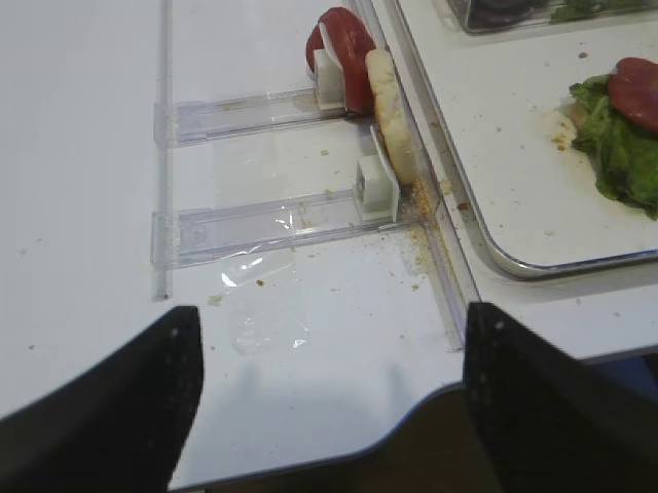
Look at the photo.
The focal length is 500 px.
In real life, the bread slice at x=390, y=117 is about 85 millimeters long.
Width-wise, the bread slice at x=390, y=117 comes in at 15 millimeters.
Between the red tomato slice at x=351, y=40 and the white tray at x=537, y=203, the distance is 165 millimeters.
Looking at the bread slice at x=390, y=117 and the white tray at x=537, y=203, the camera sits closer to the bread slice.
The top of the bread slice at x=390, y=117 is 82 millimeters above the table.
